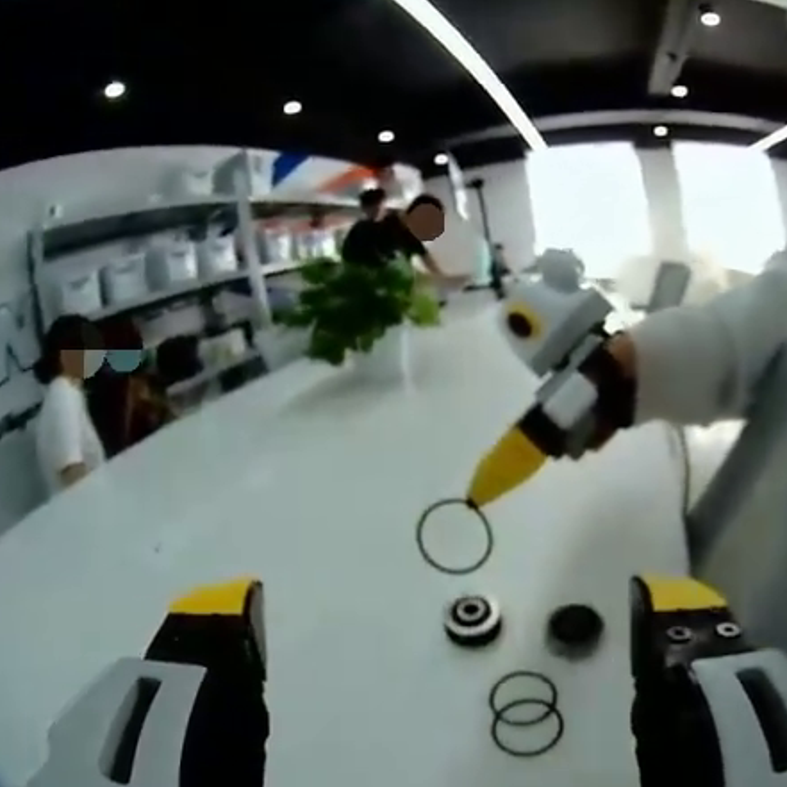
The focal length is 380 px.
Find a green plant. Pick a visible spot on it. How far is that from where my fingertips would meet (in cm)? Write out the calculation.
Where the fingertips would meet: at (449, 583), depth ≈ 11.6 cm
Green plant: at (348, 304), depth ≈ 77.8 cm
Ahead = object depth - fingertip depth = 77.8 - 11.6 = 66.2 cm
Right of the fingertips ≈ -19.6 cm
Down from the fingertips ≈ -27.7 cm
Straight-line distance = √(ahead² + right² + down²) = √(66.2² + (-19.6)² + (-27.7)²) = 74.4 cm
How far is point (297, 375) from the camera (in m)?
1.133
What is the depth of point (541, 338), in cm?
26.2
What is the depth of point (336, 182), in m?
3.437
